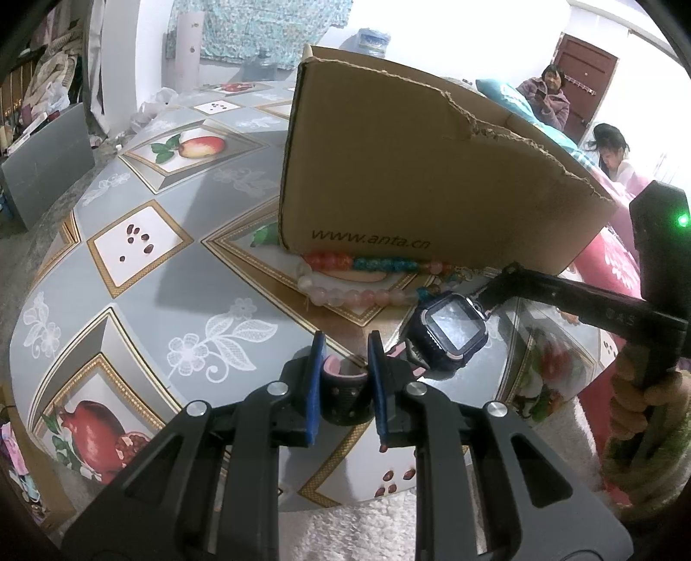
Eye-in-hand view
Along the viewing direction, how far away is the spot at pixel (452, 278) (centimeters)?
Approx. 18.1 cm

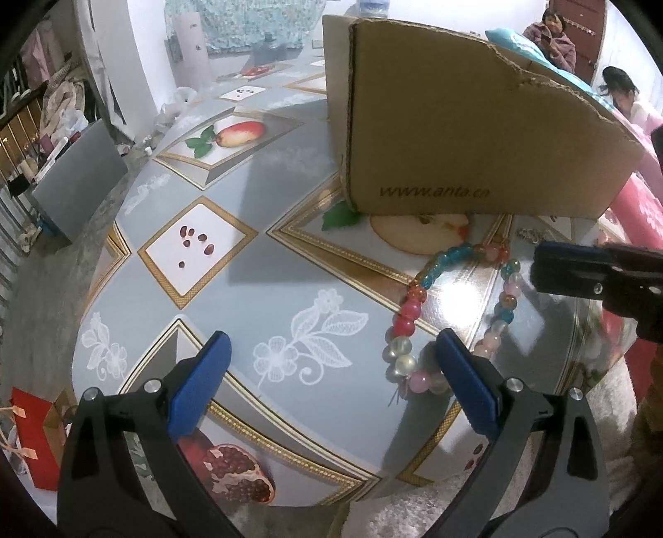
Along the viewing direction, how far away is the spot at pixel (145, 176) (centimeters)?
Approx. 19.7 cm

